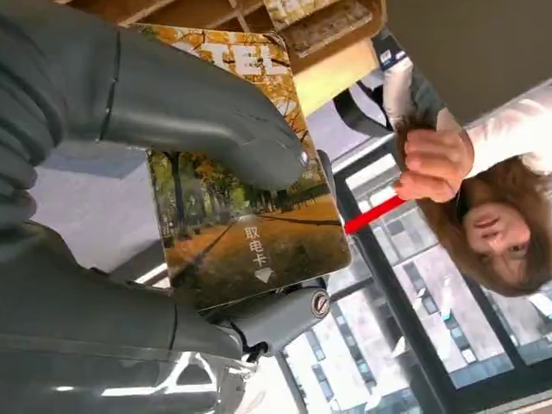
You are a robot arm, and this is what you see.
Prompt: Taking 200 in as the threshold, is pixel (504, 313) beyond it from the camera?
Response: no

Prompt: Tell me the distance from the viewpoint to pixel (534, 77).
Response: ~0.244 m

